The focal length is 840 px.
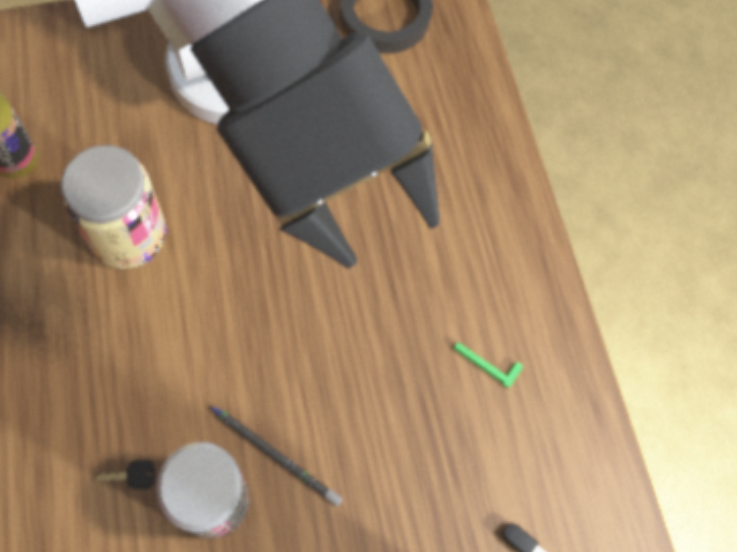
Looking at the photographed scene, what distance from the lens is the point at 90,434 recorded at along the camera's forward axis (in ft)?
2.572

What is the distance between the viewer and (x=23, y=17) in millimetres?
929

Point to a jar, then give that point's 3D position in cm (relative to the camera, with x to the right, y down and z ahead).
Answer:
[112, 206], at (-22.5, -6.0, 72.3)

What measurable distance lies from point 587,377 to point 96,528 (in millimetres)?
476

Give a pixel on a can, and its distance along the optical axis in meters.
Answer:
(202, 489), 0.660 meters

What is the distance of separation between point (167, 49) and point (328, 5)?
200 millimetres

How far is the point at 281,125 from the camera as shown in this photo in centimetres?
42.8

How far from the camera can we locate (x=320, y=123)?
42.6 centimetres

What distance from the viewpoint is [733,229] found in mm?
1678

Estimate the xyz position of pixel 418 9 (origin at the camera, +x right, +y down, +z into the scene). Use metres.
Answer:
(0.058, -0.307, 0.961)

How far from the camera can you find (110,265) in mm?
830

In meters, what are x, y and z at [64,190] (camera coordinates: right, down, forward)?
(-0.270, -0.075, 0.725)

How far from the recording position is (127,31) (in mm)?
932

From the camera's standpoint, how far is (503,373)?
0.831 m
